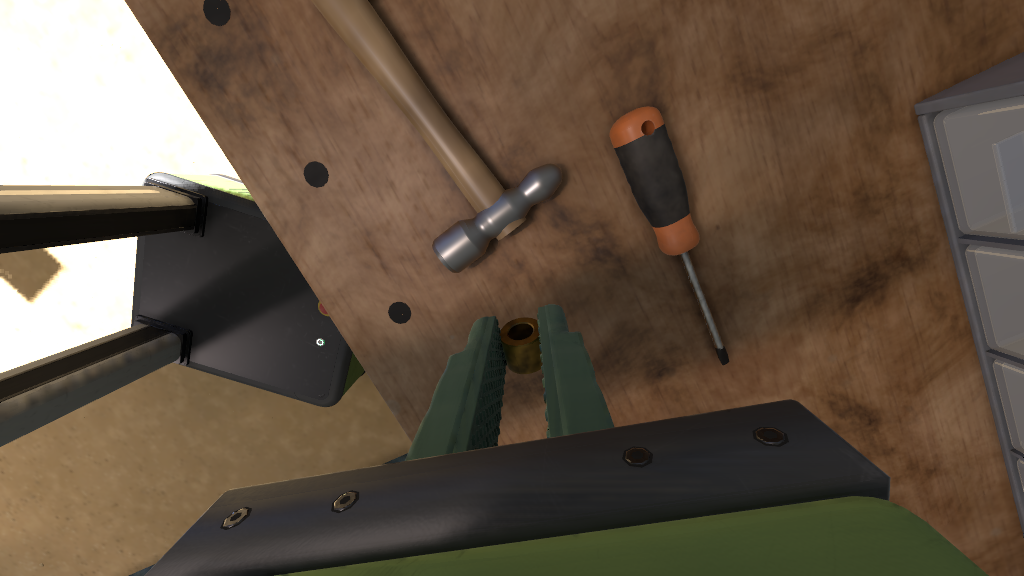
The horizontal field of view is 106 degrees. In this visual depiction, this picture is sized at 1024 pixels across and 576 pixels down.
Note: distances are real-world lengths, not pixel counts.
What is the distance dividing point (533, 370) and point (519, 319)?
0.025m

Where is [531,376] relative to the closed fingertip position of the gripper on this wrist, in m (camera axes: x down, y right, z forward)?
(0.051, 0.012, 0.139)

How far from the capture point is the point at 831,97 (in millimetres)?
263

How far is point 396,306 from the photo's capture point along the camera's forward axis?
312mm

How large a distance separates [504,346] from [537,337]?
0.051 ft

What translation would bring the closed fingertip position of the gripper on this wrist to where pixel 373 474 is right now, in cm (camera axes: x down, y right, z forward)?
(1.3, -3.1, -11.1)

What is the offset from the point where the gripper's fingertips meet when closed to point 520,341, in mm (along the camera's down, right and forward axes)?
(2, -1, -10)

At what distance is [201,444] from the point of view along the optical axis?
1.400 m

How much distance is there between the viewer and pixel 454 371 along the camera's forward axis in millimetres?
132

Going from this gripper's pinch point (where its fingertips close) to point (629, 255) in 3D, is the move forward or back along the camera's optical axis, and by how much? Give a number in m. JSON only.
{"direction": "forward", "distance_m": 0.111}

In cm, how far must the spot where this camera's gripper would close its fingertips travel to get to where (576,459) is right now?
11.9

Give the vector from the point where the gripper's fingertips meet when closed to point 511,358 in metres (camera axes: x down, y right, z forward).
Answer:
(0.010, -0.005, -0.006)

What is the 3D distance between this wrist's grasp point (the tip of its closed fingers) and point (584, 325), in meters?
0.137

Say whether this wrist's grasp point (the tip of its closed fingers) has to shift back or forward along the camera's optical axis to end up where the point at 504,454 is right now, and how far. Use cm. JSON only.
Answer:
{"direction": "back", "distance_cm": 11.4}

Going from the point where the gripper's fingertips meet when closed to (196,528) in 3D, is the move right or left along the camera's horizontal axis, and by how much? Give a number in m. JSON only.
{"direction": "left", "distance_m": 0.061}

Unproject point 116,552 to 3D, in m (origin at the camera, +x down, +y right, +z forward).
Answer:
(1.046, -1.564, 1.540)

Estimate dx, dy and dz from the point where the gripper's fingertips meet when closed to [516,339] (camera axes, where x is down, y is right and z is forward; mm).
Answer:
(3, -2, 5)

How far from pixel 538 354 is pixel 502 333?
19 mm

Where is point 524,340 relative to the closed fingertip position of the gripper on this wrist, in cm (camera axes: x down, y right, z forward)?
(0.2, 0.1, -1.0)

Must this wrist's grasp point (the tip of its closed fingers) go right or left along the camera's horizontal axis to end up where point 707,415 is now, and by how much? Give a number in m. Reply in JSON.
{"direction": "right", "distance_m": 0.030}
